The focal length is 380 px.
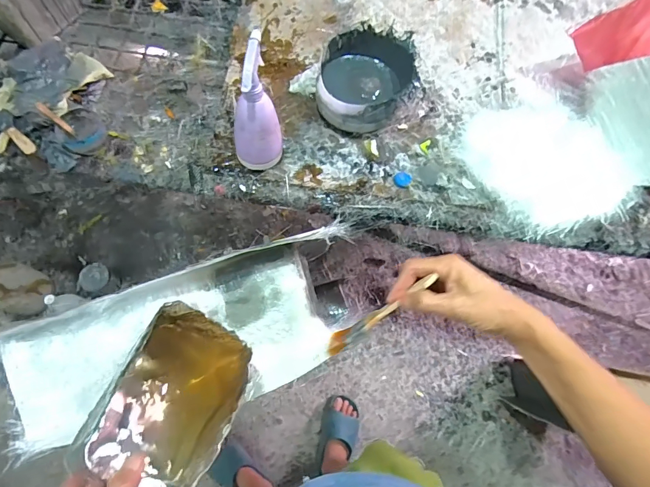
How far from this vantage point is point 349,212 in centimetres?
71.4

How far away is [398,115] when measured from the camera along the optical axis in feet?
2.467

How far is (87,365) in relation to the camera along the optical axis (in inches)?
19.38

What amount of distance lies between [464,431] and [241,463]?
2.375 ft

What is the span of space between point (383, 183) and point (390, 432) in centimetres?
91.7

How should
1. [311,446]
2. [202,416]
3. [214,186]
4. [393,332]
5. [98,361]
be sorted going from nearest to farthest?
[202,416] → [98,361] → [214,186] → [311,446] → [393,332]

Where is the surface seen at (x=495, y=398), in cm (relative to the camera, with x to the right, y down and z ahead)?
(55.6, 51.3, 134.1)

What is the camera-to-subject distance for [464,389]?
1.343 m

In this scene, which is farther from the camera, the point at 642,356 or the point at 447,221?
the point at 642,356

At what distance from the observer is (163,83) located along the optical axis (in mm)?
763

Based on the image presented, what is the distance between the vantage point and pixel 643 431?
12.96 inches

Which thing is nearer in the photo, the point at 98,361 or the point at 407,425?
the point at 98,361

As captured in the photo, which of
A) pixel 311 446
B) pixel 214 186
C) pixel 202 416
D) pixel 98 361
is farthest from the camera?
pixel 311 446

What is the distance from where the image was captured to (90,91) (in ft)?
2.394

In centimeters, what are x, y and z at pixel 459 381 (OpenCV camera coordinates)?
(44.7, 46.6, 134.9)

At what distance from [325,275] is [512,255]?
26.69 inches

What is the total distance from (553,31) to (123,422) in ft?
3.406

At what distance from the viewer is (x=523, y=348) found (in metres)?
0.385

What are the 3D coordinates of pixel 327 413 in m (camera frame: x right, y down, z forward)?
(0.002, 0.560, 1.274)

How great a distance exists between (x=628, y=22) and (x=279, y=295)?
71.1 centimetres

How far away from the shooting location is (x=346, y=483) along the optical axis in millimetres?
530

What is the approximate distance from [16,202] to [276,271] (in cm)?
141.8

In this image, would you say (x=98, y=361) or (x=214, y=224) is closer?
(x=98, y=361)
